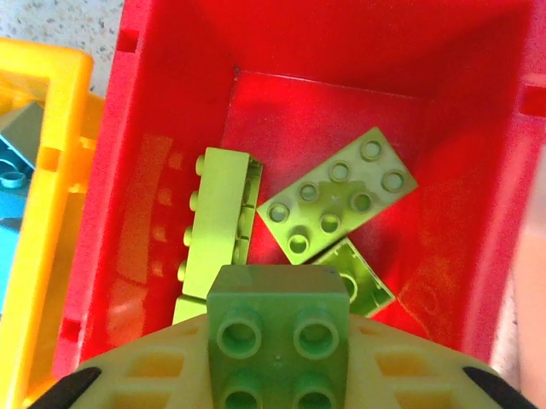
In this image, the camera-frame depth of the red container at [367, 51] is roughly 122 mm.
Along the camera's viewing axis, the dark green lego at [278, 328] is 71 mm out.
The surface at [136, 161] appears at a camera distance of 106 mm.
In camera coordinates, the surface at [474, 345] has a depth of 84 mm.
